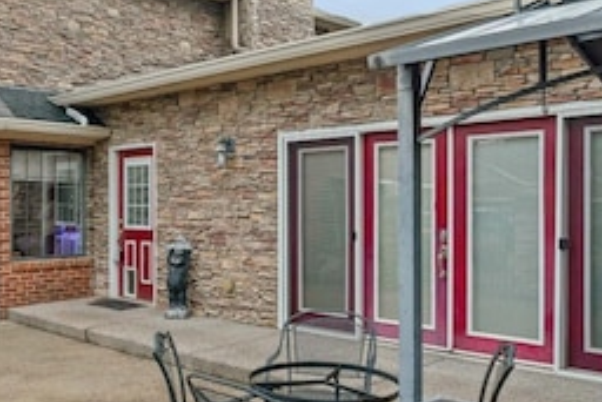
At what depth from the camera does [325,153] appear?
7.09 meters

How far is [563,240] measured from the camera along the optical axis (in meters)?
5.76

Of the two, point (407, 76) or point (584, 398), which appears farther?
point (584, 398)

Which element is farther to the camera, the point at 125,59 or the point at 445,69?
the point at 125,59

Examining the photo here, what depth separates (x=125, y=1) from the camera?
1080 cm

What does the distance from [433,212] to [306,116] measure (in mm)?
1691

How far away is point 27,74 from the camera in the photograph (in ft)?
30.7

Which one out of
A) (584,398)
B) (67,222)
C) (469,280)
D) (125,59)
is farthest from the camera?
(125,59)

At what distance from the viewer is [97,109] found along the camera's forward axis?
9334mm

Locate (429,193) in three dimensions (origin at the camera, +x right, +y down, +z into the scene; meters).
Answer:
(1.11, -0.07, 6.41)

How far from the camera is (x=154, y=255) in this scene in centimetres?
862

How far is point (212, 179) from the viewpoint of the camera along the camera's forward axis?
7.95m

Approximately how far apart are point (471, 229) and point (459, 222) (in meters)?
0.12

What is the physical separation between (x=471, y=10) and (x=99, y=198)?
19.2ft

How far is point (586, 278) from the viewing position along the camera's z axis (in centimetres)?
571

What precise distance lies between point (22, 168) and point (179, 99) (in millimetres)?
2429

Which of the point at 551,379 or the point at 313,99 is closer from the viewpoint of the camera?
the point at 551,379

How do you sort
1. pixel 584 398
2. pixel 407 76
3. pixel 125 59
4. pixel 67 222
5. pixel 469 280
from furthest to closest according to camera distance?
pixel 125 59
pixel 67 222
pixel 469 280
pixel 584 398
pixel 407 76

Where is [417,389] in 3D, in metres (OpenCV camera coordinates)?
(0.37, 0.64, 2.36)

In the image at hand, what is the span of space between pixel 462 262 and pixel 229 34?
7.79 meters

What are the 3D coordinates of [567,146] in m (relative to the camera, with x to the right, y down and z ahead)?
(2.06, -0.44, 5.79)

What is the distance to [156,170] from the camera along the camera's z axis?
8.53 metres

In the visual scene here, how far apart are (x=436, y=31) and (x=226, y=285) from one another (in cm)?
369
